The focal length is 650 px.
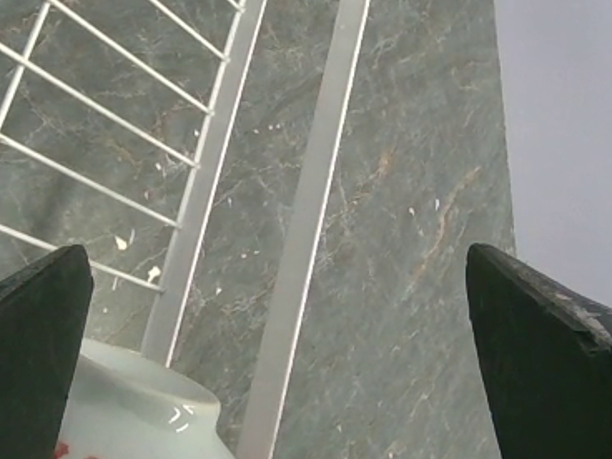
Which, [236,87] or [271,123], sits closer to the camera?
[236,87]

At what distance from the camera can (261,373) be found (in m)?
0.222

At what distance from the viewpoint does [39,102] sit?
26.0 cm

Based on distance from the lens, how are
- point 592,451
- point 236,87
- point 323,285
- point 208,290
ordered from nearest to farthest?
point 592,451, point 236,87, point 208,290, point 323,285

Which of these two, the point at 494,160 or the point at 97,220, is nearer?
the point at 97,220

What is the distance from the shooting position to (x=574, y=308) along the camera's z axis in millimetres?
103

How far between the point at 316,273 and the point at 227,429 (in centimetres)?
11.3

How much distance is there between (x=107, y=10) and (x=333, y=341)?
25.5 cm

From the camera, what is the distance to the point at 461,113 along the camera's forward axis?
0.606 meters

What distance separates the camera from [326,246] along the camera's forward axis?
1.411 ft

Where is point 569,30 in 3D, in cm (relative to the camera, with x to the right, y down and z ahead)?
(27.4, -20.7, 66.4)

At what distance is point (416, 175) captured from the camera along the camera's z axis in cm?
53.3

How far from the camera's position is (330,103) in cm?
24.7

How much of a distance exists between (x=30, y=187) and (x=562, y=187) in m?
0.593

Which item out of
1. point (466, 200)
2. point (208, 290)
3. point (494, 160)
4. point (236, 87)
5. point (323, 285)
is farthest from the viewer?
point (494, 160)

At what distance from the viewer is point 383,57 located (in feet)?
1.595

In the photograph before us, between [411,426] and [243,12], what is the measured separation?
36.6cm

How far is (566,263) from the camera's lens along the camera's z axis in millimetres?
724

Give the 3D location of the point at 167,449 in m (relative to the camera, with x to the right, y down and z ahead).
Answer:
(-0.031, 0.049, 0.148)

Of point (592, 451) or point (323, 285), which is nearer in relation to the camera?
point (592, 451)

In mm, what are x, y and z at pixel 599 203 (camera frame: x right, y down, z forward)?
(308, -28, 690)

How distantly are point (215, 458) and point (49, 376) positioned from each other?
0.051 metres

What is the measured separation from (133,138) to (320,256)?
0.539ft
